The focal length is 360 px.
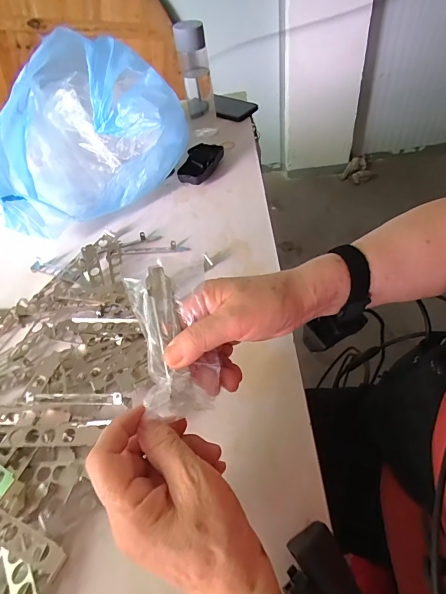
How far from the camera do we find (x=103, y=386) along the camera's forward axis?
0.392 meters

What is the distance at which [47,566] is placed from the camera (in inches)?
11.66

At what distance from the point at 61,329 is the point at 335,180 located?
1542mm

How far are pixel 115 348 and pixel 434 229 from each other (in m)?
0.363

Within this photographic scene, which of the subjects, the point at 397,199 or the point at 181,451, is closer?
the point at 181,451

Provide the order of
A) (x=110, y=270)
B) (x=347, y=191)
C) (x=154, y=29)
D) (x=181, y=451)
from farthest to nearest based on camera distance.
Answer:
(x=347, y=191) → (x=154, y=29) → (x=110, y=270) → (x=181, y=451)

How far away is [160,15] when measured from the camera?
1.211m

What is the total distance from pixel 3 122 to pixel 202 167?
312 mm

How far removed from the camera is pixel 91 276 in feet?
1.617

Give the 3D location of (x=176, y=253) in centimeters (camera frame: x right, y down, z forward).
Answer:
(-6.8, -6.5, 51.7)

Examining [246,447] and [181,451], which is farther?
[246,447]

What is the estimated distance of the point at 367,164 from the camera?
163.1 centimetres

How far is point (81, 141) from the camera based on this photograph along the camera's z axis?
59.5 cm

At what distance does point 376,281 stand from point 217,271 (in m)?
0.219

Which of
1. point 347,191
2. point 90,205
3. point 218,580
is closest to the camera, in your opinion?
point 218,580

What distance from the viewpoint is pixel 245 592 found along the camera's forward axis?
219 millimetres

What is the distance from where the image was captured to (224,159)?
2.166 ft

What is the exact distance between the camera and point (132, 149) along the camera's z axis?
62.9 cm

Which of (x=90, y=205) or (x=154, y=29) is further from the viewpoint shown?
(x=154, y=29)

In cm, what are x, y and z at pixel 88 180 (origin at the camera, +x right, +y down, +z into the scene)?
(-23.2, -20.4, 60.6)

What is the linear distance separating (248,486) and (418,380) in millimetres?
200

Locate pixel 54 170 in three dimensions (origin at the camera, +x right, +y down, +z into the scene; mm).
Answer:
(-290, -220, 604)

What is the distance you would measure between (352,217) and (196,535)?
1.632 meters
